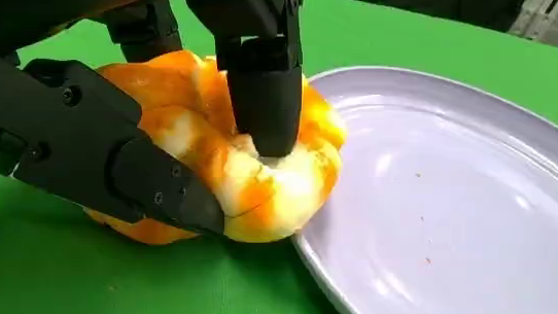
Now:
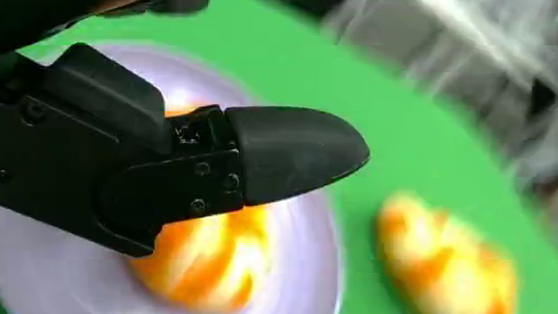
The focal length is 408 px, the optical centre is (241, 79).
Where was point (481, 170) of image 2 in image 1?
out of view
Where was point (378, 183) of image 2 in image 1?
out of view
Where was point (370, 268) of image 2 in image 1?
out of view
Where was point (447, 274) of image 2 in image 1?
out of view
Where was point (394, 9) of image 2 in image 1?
out of view
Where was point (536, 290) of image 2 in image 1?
out of view
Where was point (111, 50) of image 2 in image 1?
[334, 76]
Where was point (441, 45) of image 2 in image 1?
out of view
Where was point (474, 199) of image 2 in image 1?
out of view
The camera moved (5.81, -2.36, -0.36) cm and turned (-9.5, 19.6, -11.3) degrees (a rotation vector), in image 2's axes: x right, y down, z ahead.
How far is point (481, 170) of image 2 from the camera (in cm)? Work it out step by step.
In image 1: out of view, so can't triangulate
Depth ≈ 52.2 cm
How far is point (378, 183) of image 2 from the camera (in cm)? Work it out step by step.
In image 1: out of view, so can't triangulate
Depth ≈ 35.5 cm
